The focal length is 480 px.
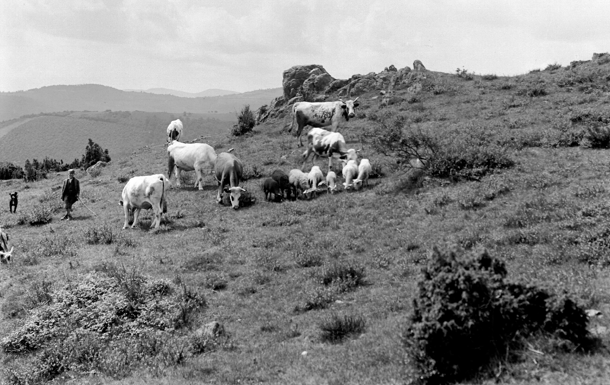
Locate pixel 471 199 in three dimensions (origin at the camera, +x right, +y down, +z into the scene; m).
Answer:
(4.87, 0.21, 14.00)

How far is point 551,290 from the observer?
20.1 ft

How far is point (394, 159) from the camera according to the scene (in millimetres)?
21228

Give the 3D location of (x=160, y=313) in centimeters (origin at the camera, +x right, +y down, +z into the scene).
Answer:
(-291, 244, 995)

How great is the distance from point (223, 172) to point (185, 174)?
617 cm

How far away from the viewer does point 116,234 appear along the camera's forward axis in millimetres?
16587

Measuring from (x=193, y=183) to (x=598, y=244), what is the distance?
58.8ft

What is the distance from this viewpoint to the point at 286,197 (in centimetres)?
1910

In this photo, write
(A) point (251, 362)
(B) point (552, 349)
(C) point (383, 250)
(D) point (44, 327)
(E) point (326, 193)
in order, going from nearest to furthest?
1. (B) point (552, 349)
2. (A) point (251, 362)
3. (D) point (44, 327)
4. (C) point (383, 250)
5. (E) point (326, 193)

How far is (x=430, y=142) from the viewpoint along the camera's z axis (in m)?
17.8

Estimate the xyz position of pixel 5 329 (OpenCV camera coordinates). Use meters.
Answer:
(-6.28, 2.87, 10.43)

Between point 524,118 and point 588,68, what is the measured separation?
12.1 m

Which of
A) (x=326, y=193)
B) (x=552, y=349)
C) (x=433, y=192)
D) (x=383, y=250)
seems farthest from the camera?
(x=326, y=193)

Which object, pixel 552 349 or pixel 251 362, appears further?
pixel 251 362

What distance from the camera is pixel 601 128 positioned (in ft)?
56.2

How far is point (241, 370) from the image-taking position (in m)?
7.32

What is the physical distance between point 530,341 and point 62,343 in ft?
26.5

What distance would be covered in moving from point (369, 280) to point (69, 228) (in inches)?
509

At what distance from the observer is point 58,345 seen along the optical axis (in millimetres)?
9168

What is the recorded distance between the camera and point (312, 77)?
41720 mm

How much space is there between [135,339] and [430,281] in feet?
19.0

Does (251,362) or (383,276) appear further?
(383,276)

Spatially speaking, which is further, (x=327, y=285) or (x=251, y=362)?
(x=327, y=285)
